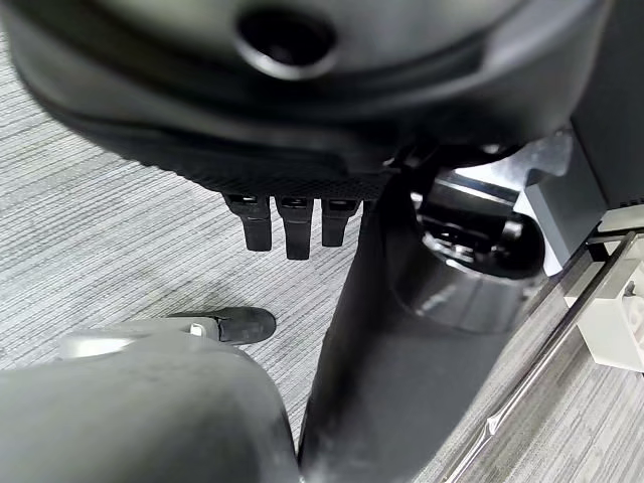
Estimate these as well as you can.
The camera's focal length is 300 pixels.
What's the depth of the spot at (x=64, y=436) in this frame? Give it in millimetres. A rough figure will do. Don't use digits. Ninety-two millimetres
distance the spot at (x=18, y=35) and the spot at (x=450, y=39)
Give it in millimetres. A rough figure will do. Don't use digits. Sixty-three millimetres
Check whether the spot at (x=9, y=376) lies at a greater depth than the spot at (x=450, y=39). Yep
